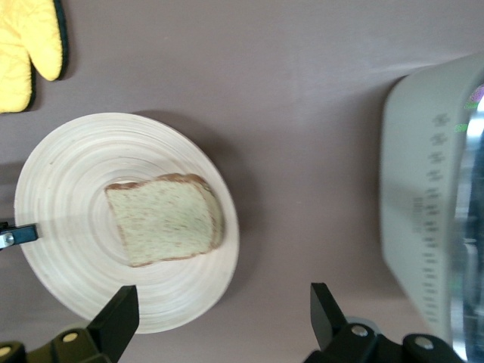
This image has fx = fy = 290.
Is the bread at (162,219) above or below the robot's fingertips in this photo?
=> above
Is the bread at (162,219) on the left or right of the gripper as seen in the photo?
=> left
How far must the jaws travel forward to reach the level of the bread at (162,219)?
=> 22.0 cm
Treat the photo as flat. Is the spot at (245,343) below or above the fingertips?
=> below
